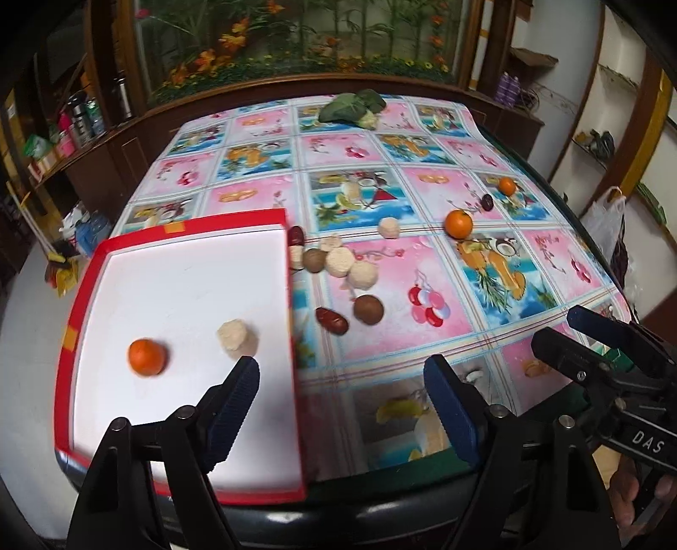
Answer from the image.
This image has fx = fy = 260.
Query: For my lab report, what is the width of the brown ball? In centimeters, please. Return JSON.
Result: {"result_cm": 3}
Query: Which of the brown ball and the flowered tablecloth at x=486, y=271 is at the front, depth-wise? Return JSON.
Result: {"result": "brown ball"}
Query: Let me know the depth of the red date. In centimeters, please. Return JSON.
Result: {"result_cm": 22}
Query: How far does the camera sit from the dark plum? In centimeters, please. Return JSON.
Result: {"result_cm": 34}
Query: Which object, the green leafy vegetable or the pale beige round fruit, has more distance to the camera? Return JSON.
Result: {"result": "green leafy vegetable"}
